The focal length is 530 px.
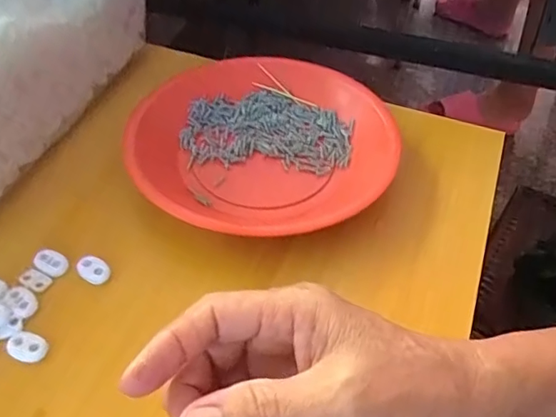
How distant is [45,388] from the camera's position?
0.284 meters

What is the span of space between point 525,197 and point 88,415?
0.569 m

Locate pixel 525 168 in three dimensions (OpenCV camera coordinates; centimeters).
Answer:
(54.8, -8.8, 118.2)

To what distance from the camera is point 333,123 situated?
1.397ft

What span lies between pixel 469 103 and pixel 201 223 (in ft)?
3.441

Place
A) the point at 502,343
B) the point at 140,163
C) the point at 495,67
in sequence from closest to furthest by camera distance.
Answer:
the point at 502,343 < the point at 140,163 < the point at 495,67

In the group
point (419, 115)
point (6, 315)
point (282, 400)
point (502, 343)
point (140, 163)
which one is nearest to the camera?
point (282, 400)

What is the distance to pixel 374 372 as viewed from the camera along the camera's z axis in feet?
0.669

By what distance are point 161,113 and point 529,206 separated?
467 mm

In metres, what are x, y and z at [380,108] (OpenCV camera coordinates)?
(0.079, -0.078, 0.416)

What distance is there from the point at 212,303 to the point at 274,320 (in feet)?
0.089

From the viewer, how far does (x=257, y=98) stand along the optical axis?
446 millimetres

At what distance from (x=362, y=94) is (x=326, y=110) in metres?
0.032

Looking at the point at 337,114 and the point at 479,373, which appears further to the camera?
the point at 337,114

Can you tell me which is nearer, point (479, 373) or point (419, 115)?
point (479, 373)

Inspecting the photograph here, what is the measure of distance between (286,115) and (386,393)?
0.909ft

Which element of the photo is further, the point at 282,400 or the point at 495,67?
the point at 495,67

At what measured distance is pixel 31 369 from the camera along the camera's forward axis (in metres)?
0.289

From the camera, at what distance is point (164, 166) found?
1.242ft

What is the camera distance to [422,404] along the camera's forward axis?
0.680 feet

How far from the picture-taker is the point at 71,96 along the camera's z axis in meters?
0.403

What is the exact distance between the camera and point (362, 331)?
21.9 centimetres

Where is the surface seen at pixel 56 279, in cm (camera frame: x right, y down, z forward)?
(-13.5, 4.3, 32.6)
